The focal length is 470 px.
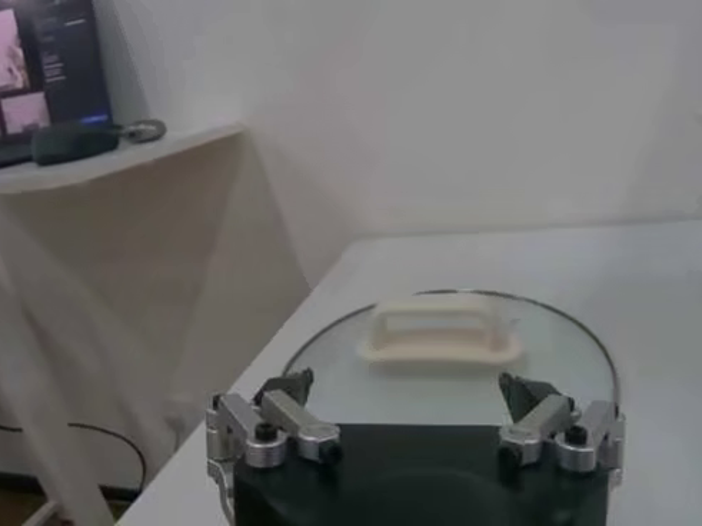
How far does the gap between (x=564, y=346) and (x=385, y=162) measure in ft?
1.31

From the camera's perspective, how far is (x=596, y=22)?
55.3 cm

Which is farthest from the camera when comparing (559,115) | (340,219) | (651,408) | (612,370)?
(340,219)

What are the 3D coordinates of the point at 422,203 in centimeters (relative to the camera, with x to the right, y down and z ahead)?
(10.8, -8.8, 70.2)

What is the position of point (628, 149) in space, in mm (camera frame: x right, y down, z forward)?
(363, -149, 589)

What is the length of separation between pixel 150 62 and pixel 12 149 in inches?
9.19

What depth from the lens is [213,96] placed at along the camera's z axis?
74.3 centimetres

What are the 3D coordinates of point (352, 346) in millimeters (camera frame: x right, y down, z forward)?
(2, 80, 454)

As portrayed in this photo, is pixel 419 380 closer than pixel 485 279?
Yes

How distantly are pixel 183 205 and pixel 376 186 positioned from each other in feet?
1.14

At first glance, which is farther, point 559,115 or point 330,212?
point 330,212

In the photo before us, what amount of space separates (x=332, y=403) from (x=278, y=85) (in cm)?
50.2

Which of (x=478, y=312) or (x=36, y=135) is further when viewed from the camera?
(x=36, y=135)

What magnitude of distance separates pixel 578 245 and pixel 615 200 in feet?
0.33

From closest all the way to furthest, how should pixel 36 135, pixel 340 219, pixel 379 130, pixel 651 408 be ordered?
pixel 651 408
pixel 36 135
pixel 379 130
pixel 340 219

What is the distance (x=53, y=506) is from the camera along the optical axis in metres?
1.23

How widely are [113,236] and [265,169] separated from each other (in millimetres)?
354

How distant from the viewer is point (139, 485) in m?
1.19

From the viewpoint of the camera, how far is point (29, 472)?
1.36m

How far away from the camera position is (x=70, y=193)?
902 mm

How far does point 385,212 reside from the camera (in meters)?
0.72

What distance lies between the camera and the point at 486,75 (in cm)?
61.2

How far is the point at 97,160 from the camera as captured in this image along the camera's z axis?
1.716 ft
